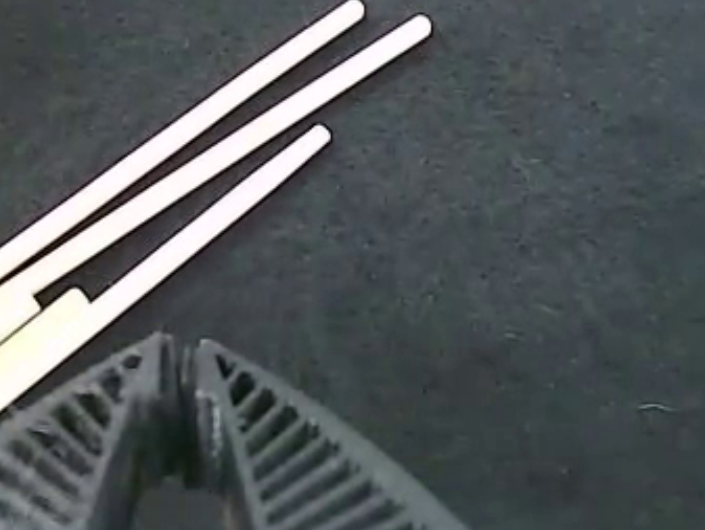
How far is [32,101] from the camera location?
0.223m

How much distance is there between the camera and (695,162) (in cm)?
21.1

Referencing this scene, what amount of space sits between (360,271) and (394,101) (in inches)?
1.70

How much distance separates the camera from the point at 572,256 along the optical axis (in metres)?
0.203

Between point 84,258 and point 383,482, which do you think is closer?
point 383,482

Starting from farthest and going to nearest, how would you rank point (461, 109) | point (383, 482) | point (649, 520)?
point (461, 109) → point (649, 520) → point (383, 482)

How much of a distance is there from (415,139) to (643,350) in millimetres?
65

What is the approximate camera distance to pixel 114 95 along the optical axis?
0.223 m

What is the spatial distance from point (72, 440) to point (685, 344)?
129 millimetres

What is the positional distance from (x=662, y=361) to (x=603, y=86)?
0.211 feet

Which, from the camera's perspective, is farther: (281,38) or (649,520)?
(281,38)

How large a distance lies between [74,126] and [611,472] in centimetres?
13.7

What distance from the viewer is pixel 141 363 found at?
0.126 meters

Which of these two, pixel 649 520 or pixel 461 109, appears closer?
pixel 649 520

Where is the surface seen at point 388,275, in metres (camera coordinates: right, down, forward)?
(0.007, 0.002, 0.202)

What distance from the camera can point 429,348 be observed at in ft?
0.643

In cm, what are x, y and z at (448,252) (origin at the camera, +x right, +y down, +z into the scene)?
(2.0, -0.3, 20.4)

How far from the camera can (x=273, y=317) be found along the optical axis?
0.200 m

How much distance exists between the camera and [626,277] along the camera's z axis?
0.200 meters

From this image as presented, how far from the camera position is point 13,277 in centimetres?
19.9

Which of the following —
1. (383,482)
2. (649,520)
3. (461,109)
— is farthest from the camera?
(461,109)

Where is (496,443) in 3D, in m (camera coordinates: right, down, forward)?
(0.027, 0.034, 0.188)

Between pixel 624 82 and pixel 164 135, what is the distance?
10.4 centimetres
